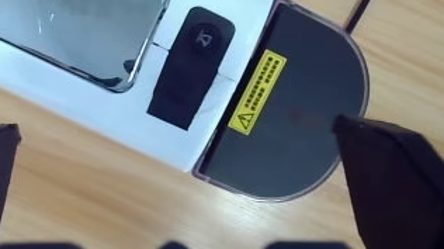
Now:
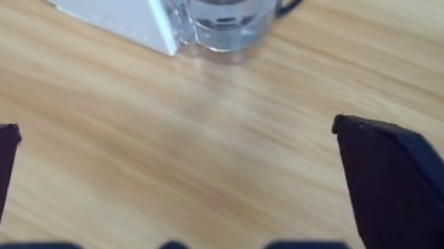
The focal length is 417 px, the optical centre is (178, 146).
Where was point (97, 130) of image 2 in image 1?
[122, 205]
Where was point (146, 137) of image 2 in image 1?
[166, 212]
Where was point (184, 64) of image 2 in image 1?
hidden
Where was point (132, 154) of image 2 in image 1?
[155, 226]
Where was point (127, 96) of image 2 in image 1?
[146, 175]
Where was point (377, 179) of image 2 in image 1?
on the gripper
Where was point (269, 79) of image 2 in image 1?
hidden
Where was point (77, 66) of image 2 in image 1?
[97, 145]
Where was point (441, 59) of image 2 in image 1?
hidden
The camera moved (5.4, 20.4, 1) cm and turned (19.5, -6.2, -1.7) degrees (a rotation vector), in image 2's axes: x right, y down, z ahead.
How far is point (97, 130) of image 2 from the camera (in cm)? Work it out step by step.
Same point in image 1: (122, 205)
Lens distortion: small
Corrected for the turn = (122, 205) rotated by (-19.5, 6.2, 1.7) degrees = (160, 361)
Parallax in y = 361 − 130 = 231 px
Pixels from centre = 361 − 146 = 215 px
Depth = (focal length × move down − pixels from centre × move ahead) / parallax = (417 × 20.4 − 215 × 1) / 231 = (8506.8 − 215) / 231 = 8291.8 / 231 = 35.9 cm
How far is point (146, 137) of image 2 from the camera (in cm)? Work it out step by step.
Same point in image 1: (166, 212)
Lens distortion: small
Corrected for the turn = (166, 212) rotated by (-19.5, 6.2, 1.7) degrees = (208, 373)
Parallax in y = 373 − 137 = 236 px
Pixels from centre = 373 − 146 = 227 px
Depth = (focal length × move down − pixels from centre × move ahead) / parallax = (417 × 20.4 − 227 × 1) / 236 = (8506.8 − 227) / 236 = 8279.8 / 236 = 35.1 cm
